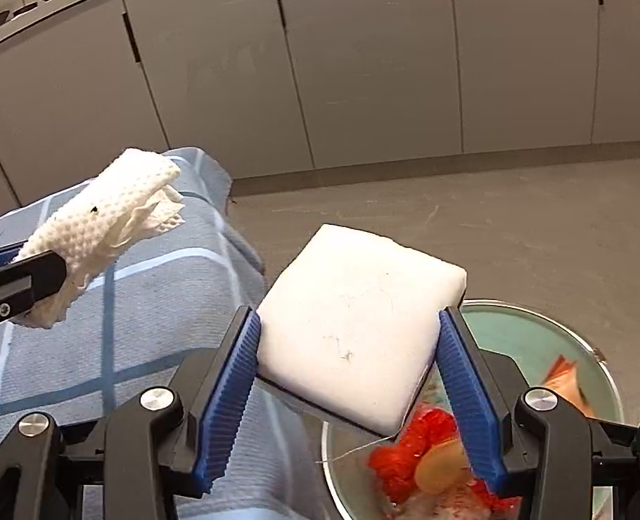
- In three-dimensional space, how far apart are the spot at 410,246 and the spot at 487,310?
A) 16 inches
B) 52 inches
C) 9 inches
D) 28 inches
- D
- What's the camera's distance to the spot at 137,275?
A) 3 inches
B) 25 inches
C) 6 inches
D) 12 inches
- D
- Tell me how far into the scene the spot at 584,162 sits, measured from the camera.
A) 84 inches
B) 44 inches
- B
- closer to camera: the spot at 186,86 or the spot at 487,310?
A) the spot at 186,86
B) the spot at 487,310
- B
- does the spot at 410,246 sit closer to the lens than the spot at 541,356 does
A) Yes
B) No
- B
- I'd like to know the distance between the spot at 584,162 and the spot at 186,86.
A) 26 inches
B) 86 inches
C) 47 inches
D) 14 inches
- C
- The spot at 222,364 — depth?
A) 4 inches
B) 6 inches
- A
